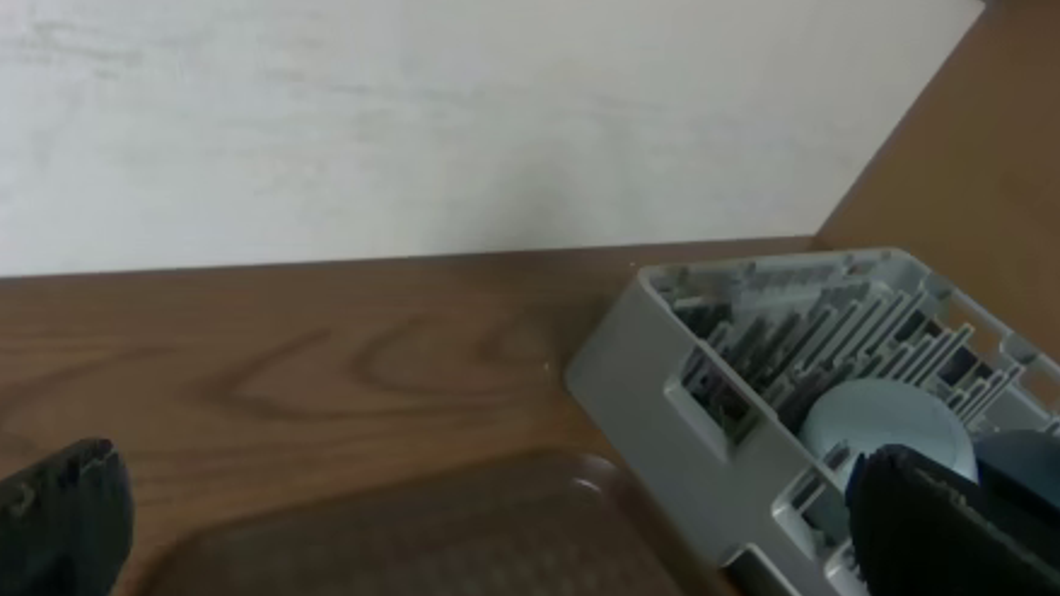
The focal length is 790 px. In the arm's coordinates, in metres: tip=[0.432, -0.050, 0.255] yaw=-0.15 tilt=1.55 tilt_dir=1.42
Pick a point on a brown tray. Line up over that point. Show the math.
Brown tray: pixel (520, 548)
Going straight down, the gripper lands: below the image
Gap right in the image ≈ 0.131 m
Gap up in the image ≈ 0.229 m
Image right, in the arm's axes = (cos(yaw), sin(yaw)) = (cos(-0.15), sin(-0.15)) = (0.989, -0.149)
Image up, in the arm's axes = (-sin(yaw), cos(yaw)) = (0.149, 0.989)
Move = gap right · image right + gap up · image up = 0.131 · (0.989, -0.149) + 0.229 · (0.149, 0.989) = (0.164, 0.207) m
Goal = tip + move = (0.432, -0.050) + (0.164, 0.207) = (0.596, 0.157) m
Length of the move = √(0.164² + 0.207²) = 0.264 m
Lined up to begin with (within 0.02 m)? 0.264 ≥ 0.02, so no
